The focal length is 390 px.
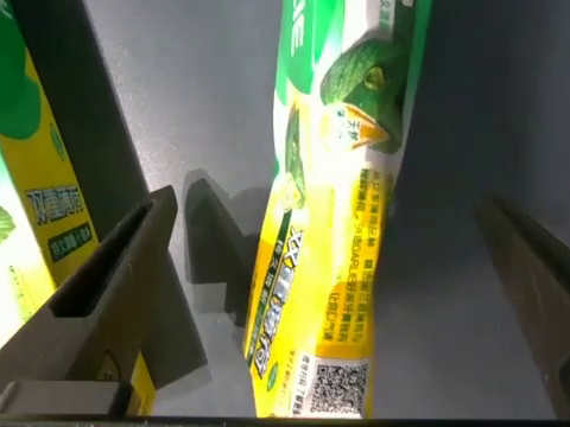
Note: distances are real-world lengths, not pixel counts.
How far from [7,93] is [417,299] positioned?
0.158 m

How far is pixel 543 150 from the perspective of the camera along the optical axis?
15.6 cm

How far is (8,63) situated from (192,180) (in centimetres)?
6.3

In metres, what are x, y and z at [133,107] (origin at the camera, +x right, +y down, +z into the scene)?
(-0.054, -0.038, 0.140)

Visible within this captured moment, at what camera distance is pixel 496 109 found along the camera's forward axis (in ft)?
0.501

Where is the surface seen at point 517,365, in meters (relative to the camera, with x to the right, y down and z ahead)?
(0.105, 0.069, 0.171)

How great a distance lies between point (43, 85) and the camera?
0.451 feet

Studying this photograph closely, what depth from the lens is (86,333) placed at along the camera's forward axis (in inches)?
2.90

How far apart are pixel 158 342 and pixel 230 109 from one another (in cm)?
9.4

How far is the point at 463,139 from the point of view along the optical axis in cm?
15.3

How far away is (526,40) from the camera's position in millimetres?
150

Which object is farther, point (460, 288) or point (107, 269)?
point (460, 288)

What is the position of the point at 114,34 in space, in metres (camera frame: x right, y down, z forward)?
(-0.059, -0.062, 0.136)

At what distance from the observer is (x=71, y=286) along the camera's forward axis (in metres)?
0.084

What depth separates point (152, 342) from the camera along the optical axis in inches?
6.04

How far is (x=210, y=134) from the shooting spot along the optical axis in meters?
0.143

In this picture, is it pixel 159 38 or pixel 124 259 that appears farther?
pixel 159 38

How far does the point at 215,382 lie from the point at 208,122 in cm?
10.3

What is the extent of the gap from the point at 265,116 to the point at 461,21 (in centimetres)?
8.5

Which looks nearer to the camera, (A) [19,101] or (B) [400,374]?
(A) [19,101]
